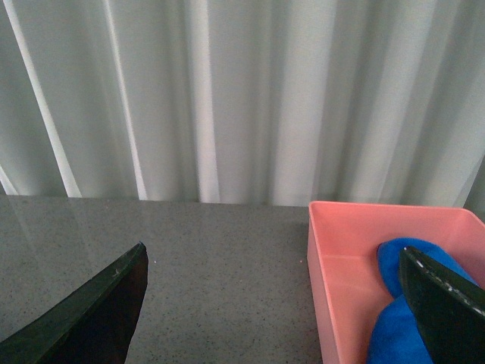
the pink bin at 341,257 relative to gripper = right 15.8 cm / down 29.0 cm / forward 30.4 cm
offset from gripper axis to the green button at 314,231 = not in the image
